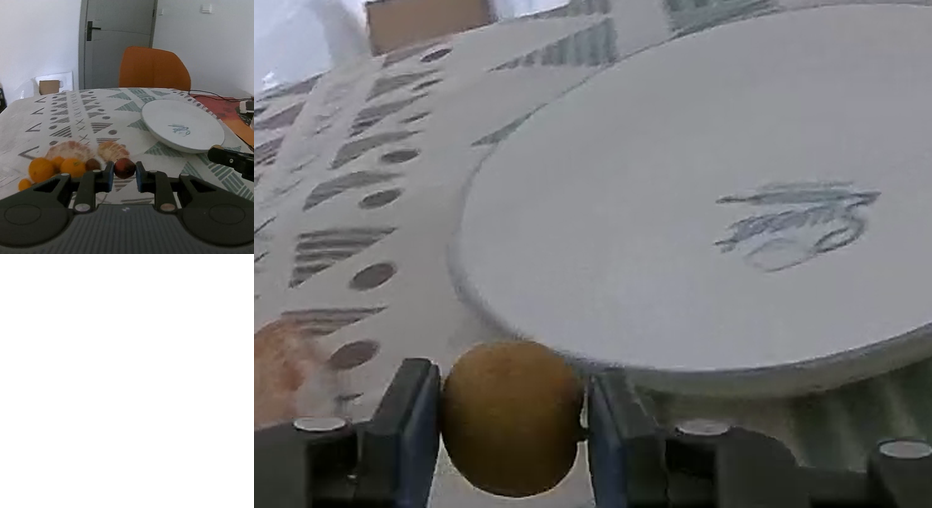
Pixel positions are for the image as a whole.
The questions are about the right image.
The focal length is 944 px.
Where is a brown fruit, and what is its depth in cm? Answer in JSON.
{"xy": [513, 418], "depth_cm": 12.1}
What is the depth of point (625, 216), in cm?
32.5
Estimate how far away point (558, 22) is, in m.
0.549
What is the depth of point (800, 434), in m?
0.224
